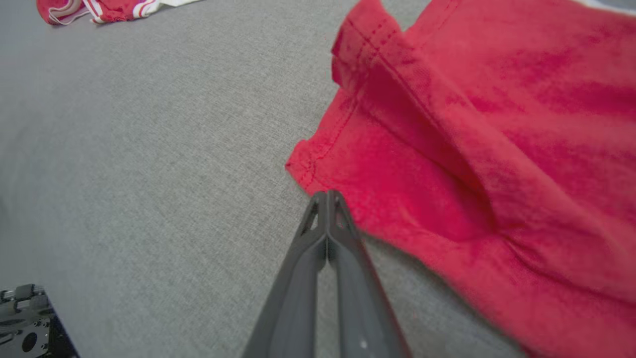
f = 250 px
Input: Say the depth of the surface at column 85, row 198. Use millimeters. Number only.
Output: 167
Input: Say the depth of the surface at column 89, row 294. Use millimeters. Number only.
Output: 138
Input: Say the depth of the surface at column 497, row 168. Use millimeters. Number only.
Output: 85
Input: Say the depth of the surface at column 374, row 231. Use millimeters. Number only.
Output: 102
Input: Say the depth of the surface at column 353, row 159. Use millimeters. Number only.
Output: 112
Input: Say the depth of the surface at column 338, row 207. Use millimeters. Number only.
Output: 90
